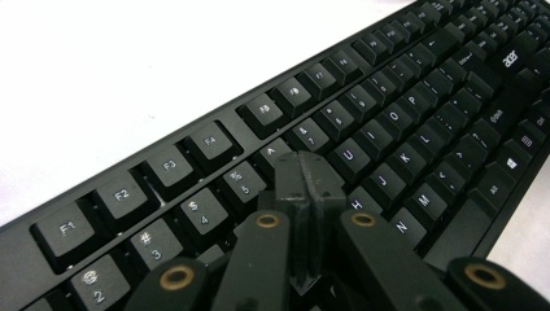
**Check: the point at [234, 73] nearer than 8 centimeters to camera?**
no

